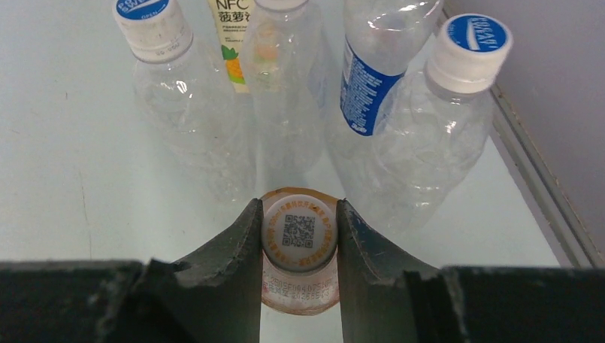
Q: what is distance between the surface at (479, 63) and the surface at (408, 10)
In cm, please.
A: 6.8 cm
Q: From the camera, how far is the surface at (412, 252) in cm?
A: 30.7 cm
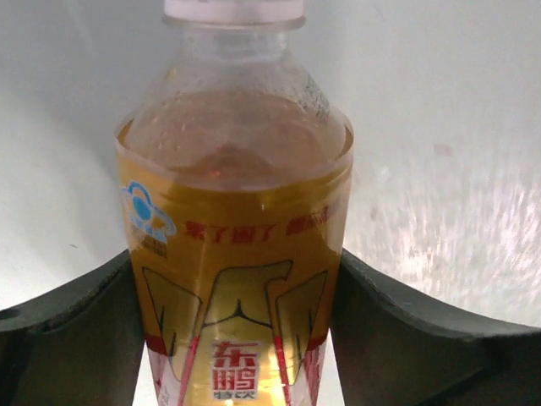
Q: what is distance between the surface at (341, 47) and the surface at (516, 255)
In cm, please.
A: 13.8 cm
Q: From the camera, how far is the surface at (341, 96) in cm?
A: 13.2 cm
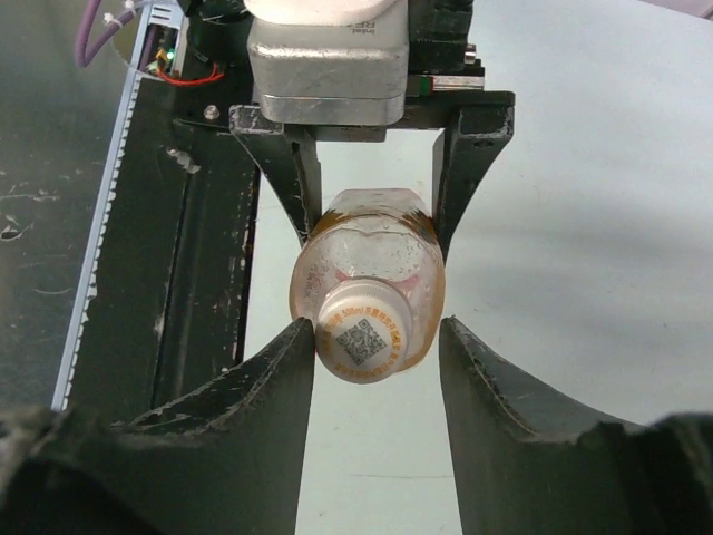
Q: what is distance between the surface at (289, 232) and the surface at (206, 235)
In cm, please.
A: 7.4 cm
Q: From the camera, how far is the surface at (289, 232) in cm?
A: 45.7 cm
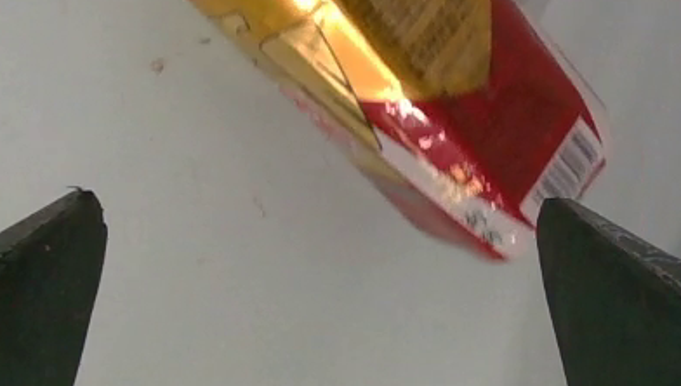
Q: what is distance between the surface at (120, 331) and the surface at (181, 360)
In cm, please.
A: 2.6 cm
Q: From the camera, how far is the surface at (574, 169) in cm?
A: 22.4 cm
